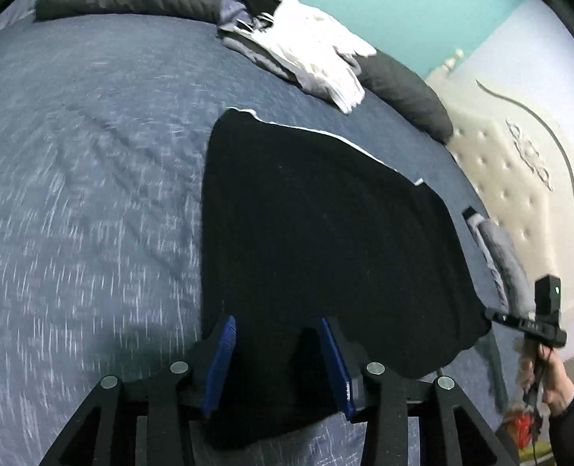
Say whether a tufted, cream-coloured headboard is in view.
Yes, on the right
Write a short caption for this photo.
Robot gripper over dark cloth on a bed
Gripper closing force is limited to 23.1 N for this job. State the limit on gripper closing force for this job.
23.1 N
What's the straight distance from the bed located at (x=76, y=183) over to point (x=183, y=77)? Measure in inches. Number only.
8.7
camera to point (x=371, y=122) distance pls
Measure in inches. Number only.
23.0
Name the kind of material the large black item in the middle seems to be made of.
Fabric
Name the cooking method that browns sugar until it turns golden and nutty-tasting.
Caramelising
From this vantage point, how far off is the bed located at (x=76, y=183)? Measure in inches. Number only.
4.9
